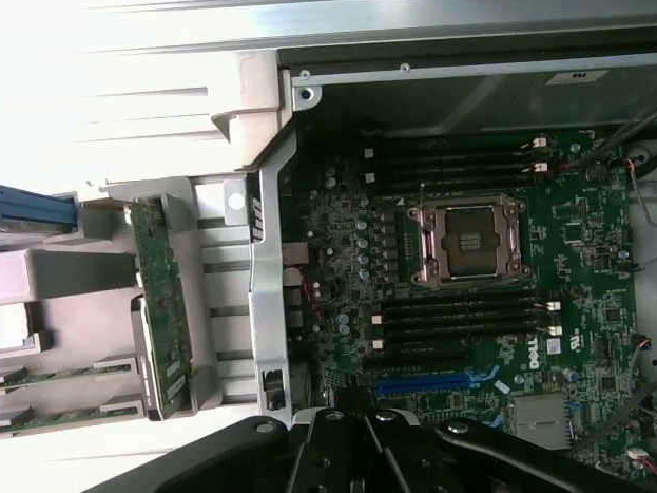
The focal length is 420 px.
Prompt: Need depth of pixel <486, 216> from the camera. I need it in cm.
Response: about 35.4 cm

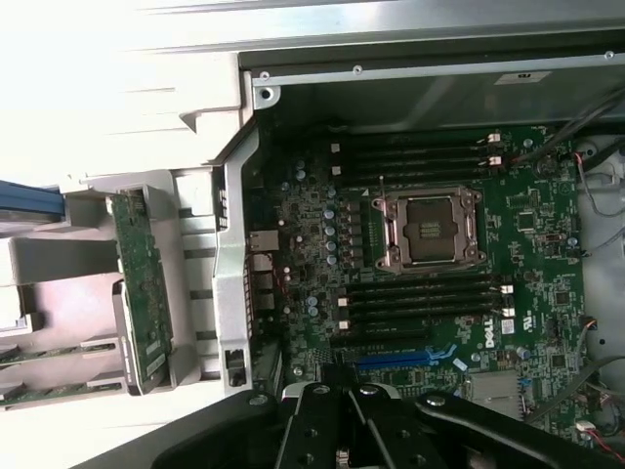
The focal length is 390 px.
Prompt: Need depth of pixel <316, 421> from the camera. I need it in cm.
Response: about 9.0 cm

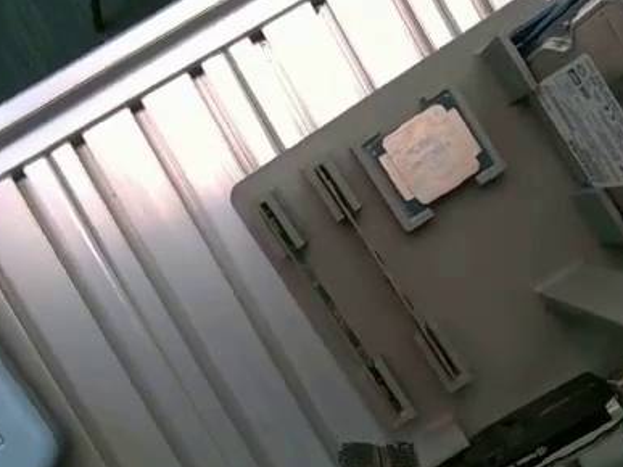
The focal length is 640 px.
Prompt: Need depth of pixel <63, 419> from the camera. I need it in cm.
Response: about 37.4 cm

